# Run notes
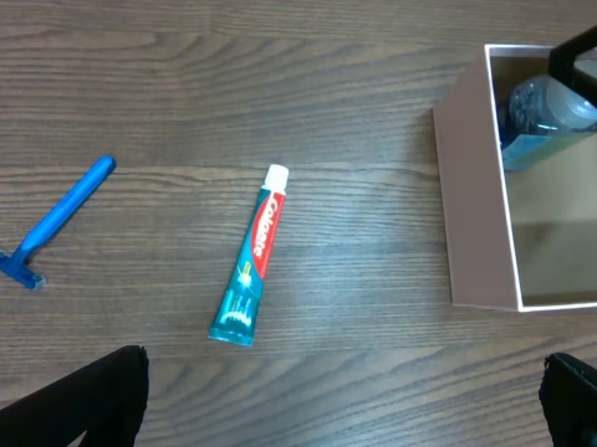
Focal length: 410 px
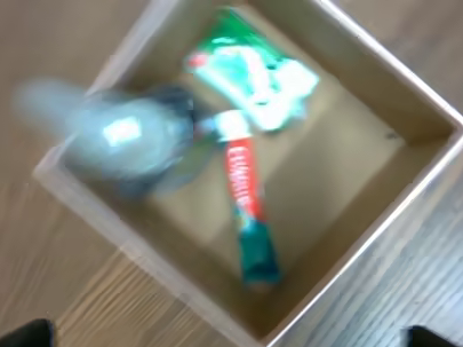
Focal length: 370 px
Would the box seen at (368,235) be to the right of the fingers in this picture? yes
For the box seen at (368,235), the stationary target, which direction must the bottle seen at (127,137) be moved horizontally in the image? right
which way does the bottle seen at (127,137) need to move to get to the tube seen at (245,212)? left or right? right
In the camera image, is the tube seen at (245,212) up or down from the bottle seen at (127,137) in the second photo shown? down
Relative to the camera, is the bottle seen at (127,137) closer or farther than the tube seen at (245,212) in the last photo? closer
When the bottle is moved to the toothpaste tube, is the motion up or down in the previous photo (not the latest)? down
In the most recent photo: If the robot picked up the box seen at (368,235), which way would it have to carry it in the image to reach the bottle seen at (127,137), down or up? up
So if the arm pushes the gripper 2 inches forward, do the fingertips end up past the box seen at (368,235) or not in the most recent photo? no
